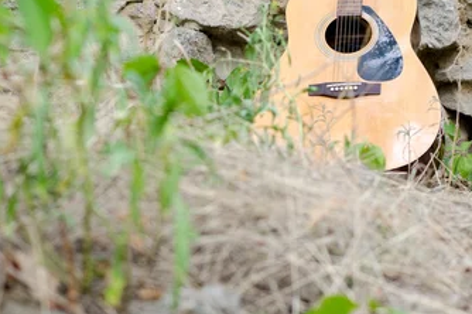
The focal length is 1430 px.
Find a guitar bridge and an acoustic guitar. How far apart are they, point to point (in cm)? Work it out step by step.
Guitar bridge: at (345, 89), depth ≈ 372.2 cm
Acoustic guitar: at (355, 48), depth ≈ 389.1 cm
Gap across the image ≈ 12.7 cm
Depth gap = 389.1 - 372.2 = 16.9 cm
Distance = √(gap across the image² + depth gap²) = √(12.7² + 16.9²) = 21.1 cm
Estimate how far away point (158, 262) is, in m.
2.438
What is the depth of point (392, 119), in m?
3.708
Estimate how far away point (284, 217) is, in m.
2.533
